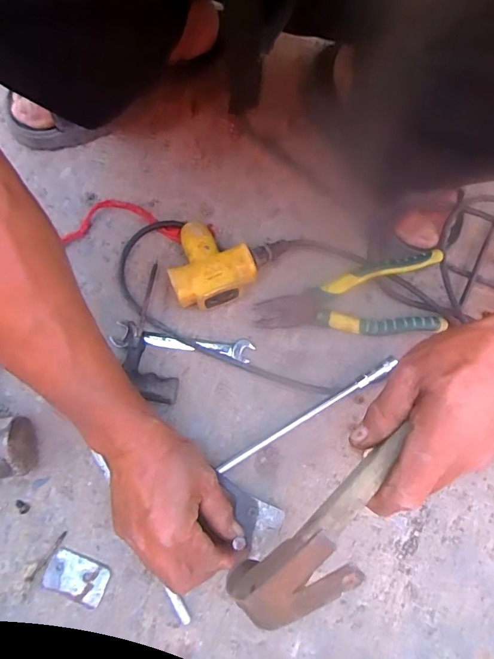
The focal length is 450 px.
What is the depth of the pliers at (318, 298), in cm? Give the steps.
Opposite edges: (255, 323), (442, 253)
Physical size across the line of sight ≈ 20.5 cm
Size in pixels = sqrt((442 - 255)^2 + (323 - 253)^2) = 200 px
Distance from the camera = focal length * physical size / size in pixels = 450 * 20.5 / 200 = 46.1 cm
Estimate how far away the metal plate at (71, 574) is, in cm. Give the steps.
Opposite edges: (47, 565), (105, 591)
Physical size across the line of sight ≈ 5.5 cm
Size in pixels = sqrt((105 - 47)^2 + (591 - 565)^2) = 64 px
Distance from the camera = focal length * physical size / size in pixels = 450 * 5.5 / 64 = 38.7 cm
